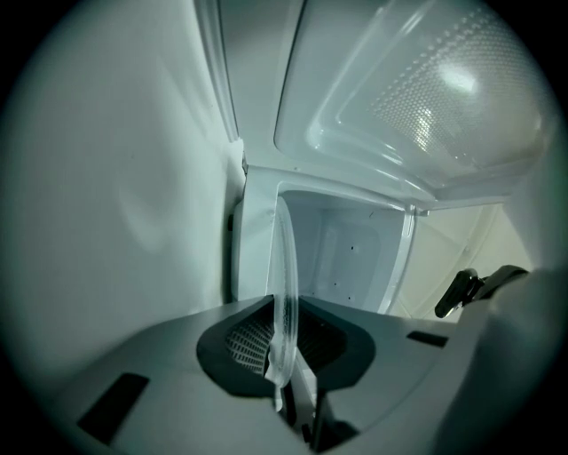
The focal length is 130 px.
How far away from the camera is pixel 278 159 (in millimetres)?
84

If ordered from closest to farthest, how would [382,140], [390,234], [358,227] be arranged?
[382,140]
[390,234]
[358,227]

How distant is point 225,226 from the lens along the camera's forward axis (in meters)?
0.13

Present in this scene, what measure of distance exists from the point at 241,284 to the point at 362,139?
0.481ft

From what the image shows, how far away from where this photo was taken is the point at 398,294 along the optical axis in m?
0.16

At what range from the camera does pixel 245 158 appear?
0.09m

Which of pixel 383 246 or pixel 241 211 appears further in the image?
pixel 383 246

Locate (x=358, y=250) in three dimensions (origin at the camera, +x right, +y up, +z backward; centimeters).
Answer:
(15.0, -4.4, -25.2)

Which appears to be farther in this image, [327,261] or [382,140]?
[327,261]

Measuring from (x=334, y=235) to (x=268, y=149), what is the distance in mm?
319

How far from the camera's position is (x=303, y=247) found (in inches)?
15.45

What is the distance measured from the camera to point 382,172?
78 mm

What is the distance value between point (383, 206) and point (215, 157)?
19.4cm

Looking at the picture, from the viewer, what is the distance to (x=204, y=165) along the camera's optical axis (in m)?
0.08

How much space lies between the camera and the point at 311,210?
0.38 metres

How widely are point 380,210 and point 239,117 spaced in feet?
0.72

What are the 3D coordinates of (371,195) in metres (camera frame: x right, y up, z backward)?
(0.091, 0.035, -0.126)
